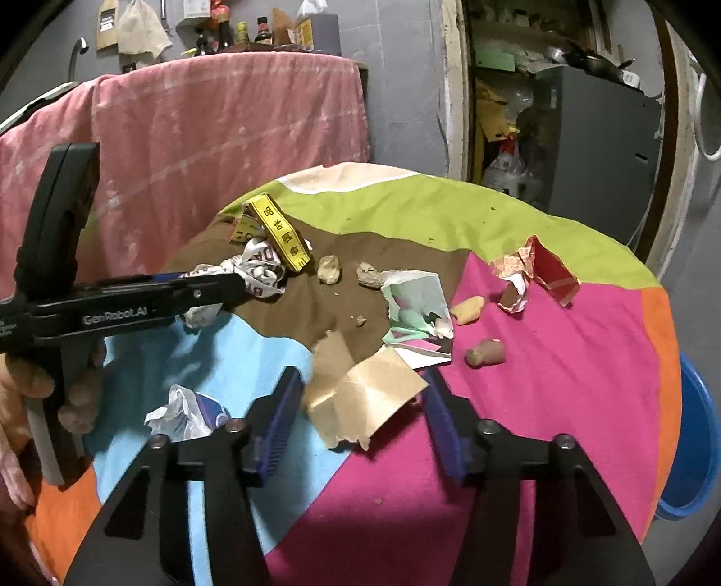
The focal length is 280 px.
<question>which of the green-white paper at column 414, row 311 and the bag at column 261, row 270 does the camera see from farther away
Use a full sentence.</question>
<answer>Ranking the green-white paper at column 414, row 311 and the bag at column 261, row 270 by depth, the farther comes out as the bag.</answer>
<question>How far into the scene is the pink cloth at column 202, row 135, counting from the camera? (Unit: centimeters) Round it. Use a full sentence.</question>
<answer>The estimated depth of the pink cloth at column 202, row 135 from the camera is 26 centimeters.</answer>
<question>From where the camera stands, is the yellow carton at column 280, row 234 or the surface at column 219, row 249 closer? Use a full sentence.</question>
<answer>Checking the yellow carton at column 280, row 234 against the surface at column 219, row 249, the one with less depth is the yellow carton at column 280, row 234.</answer>
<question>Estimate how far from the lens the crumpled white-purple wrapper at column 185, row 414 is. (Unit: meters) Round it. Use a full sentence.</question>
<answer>The crumpled white-purple wrapper at column 185, row 414 is at a depth of 0.09 meters.</answer>
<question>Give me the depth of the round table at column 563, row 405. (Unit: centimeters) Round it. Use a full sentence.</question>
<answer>The distance from the camera to the round table at column 563, row 405 is 11 centimeters.</answer>
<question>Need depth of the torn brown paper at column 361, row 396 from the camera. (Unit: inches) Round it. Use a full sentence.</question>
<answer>Measured from the camera, the torn brown paper at column 361, row 396 is 4 inches away.</answer>
